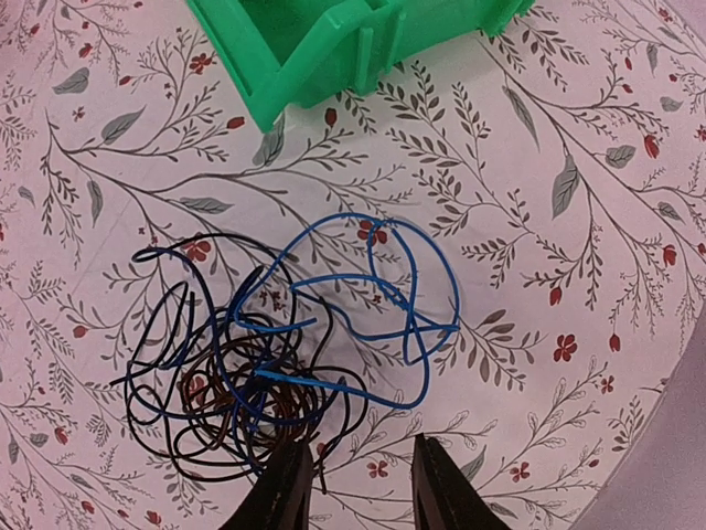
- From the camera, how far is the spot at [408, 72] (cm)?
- Around 18.6 cm.
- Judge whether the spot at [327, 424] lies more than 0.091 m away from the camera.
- Yes.
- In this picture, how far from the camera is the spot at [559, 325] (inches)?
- Around 7.4 in.
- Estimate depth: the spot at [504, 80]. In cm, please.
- Around 18.7 cm.
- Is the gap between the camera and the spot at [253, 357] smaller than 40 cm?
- Yes.
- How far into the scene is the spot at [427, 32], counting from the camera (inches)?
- Around 6.3 in.
